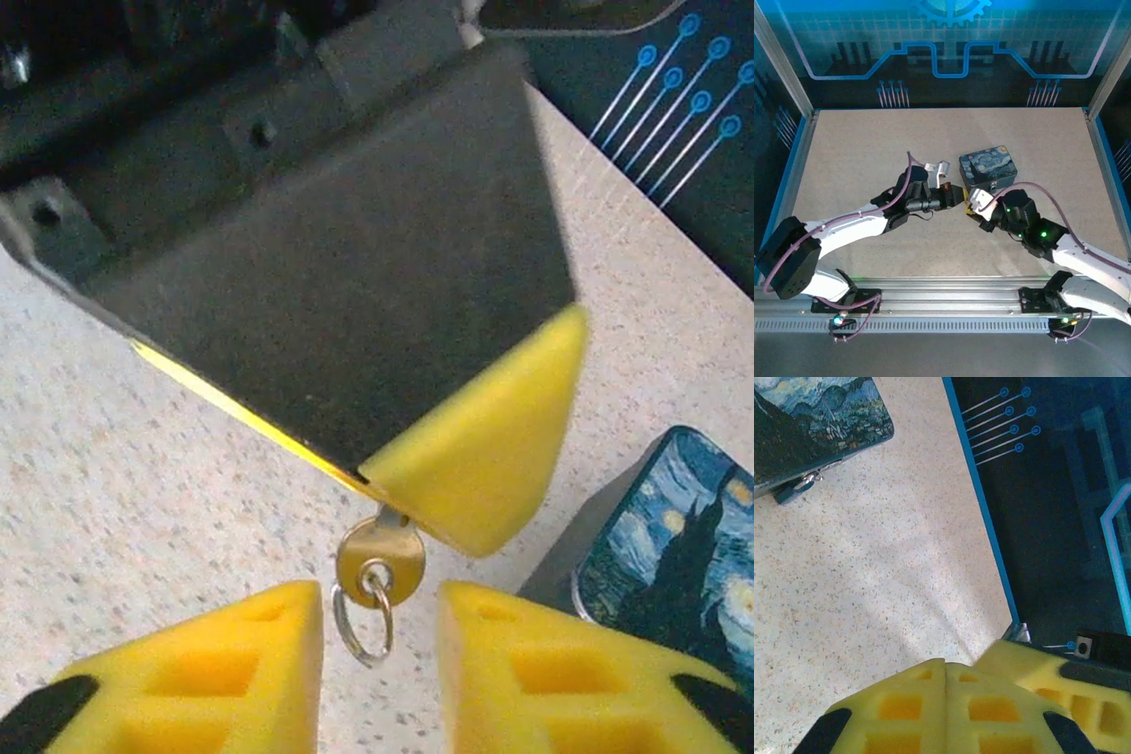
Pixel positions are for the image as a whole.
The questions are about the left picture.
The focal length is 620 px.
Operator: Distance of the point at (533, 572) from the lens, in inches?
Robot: 12.0 inches
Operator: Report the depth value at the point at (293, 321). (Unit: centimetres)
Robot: 6.6 centimetres
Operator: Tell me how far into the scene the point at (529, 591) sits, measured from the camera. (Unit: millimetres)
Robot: 274 millimetres
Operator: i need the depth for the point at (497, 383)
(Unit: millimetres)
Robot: 72 millimetres
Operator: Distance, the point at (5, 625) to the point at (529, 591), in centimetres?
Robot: 21.1 centimetres
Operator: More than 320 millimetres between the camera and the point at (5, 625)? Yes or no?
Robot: no
